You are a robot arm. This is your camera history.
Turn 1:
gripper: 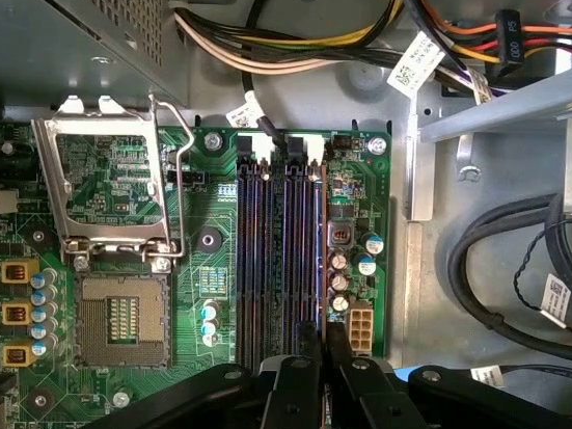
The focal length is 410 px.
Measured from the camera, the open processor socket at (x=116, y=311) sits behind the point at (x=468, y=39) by twenty-five millimetres.
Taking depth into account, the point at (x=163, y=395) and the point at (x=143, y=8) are one hundred twelve millimetres apart.
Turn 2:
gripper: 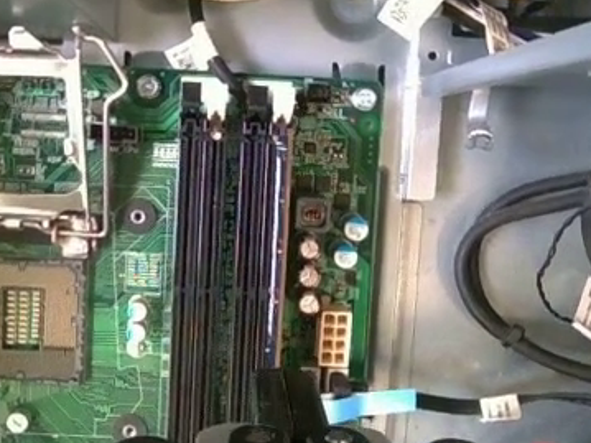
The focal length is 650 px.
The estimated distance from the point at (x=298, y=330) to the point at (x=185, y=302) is thirty-nine millimetres.
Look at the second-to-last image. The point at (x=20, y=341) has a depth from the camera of one hundred eighty-two millimetres.
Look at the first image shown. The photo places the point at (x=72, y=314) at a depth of one hundred eighty-four millimetres.
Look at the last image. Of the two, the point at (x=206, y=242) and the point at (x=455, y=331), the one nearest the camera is the point at (x=206, y=242).
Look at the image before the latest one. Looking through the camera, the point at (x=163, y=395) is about ninety-five millimetres away.
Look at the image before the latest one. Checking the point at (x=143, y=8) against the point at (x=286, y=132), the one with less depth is the point at (x=143, y=8).
